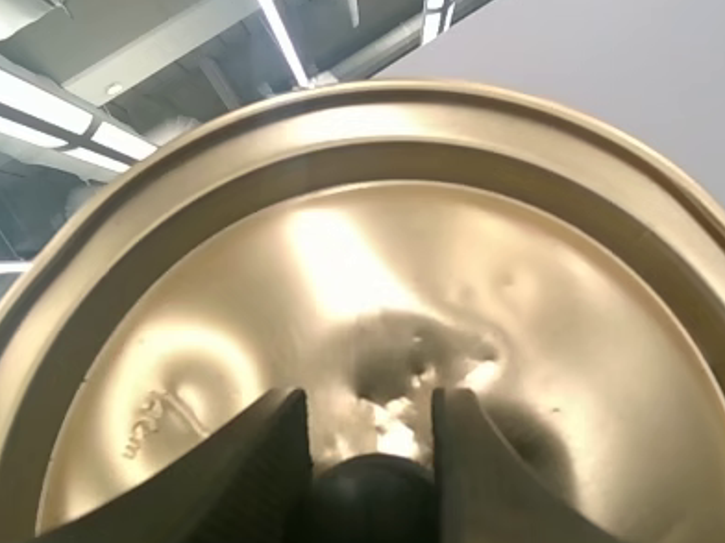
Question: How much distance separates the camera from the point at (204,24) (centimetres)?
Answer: 260 cm.

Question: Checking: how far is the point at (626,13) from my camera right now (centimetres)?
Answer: 39 cm.

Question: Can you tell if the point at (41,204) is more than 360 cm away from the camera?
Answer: No.

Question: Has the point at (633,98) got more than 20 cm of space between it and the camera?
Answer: Yes.

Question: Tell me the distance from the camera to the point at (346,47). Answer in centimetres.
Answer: 339 cm.

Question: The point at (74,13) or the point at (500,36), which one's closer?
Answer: The point at (500,36).

